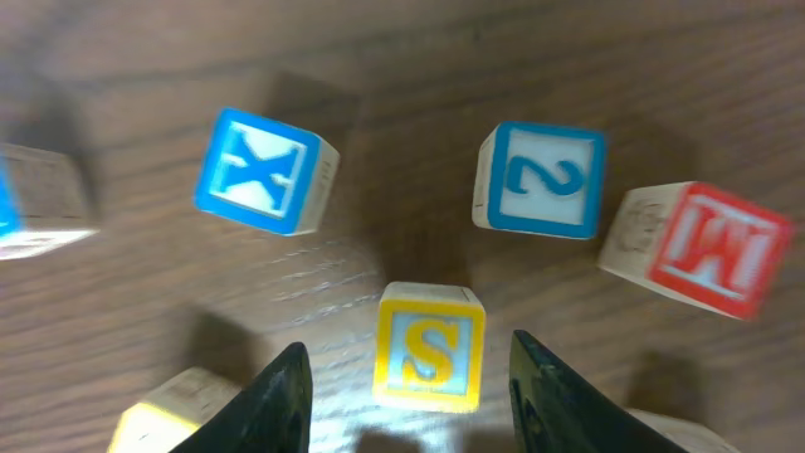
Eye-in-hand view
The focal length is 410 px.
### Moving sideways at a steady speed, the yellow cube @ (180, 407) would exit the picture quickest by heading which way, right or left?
left

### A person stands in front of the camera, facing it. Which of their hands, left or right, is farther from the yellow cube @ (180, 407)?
left

